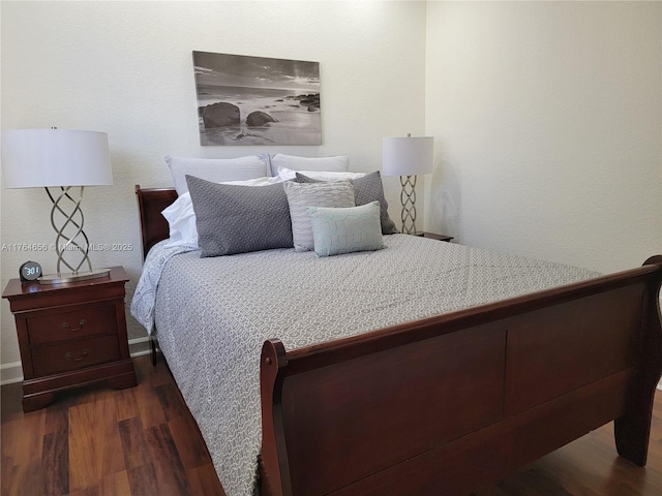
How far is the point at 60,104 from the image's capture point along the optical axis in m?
2.48

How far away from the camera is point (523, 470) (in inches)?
66.8

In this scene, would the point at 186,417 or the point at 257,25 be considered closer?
the point at 186,417

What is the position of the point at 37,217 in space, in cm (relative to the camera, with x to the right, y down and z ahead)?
(-165, -17, 250)

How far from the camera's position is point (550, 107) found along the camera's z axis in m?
2.73

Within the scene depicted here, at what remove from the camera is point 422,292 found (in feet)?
5.07

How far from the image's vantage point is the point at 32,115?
242 centimetres

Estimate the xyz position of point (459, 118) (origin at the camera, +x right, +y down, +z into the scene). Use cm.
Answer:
(99, -100, 342)

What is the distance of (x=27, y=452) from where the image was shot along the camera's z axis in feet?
6.09

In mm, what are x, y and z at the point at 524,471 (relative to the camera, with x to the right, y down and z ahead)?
(738, 852, 1688)

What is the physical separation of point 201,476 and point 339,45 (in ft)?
9.59

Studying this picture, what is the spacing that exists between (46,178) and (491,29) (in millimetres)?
2891

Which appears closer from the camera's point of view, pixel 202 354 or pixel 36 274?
pixel 202 354

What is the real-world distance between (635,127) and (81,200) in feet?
10.0

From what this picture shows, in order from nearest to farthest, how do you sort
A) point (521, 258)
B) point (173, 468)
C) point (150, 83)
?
point (173, 468) → point (521, 258) → point (150, 83)

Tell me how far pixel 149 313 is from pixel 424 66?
9.45 ft

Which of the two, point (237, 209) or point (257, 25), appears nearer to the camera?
point (237, 209)

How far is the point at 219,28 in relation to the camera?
2.85 m

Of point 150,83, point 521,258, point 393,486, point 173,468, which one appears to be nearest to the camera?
point 393,486

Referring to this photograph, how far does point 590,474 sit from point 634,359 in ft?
1.52

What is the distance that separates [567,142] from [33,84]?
305cm

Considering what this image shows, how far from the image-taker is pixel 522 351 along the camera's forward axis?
1329 millimetres

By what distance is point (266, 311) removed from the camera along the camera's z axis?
1360 mm
